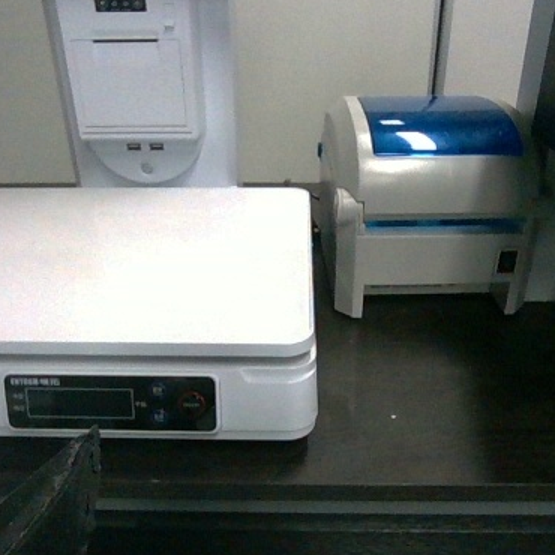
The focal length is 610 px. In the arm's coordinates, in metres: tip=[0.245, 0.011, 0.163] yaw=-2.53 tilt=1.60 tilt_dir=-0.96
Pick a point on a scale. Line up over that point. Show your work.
Scale: pixel (128, 353)
Going straight down, the gripper lands: below the picture
Offset right in the picture ≈ -0.105 m
Offset up in the picture ≈ 0.230 m
Picture right, in the arm's axes = (cos(yaw), sin(yaw)) = (cos(-2.53), sin(-2.53)) = (-0.819, -0.574)
Picture up, in the arm's axes = (-sin(yaw), cos(yaw)) = (0.574, -0.819)
Move = offset right × picture right + offset up × picture up = -0.105 × (-0.819, -0.574) + 0.230 × (0.574, -0.819) = (0.218, -0.128) m
Goal = tip + move = (0.245, 0.011) + (0.218, -0.128) = (0.463, -0.117) m
Length of the move = √(0.218² + (-0.128)²) = 0.253 m
Already lined up (within 0.02 m)? 0.253 ≥ 0.02, so no
